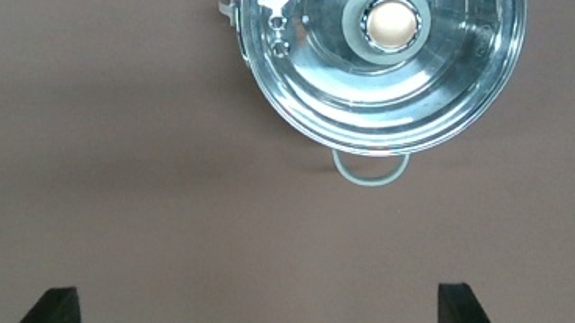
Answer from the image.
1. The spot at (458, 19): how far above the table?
roughly 7.0 centimeters
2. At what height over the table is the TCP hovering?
roughly 49.2 centimeters
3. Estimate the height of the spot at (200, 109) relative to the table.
roughly 0.0 centimeters
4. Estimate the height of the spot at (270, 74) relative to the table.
roughly 11.0 centimeters
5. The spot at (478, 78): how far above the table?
roughly 10.2 centimeters
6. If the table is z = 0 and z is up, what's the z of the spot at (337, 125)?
roughly 10.6 centimeters
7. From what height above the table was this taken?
roughly 64.2 centimeters
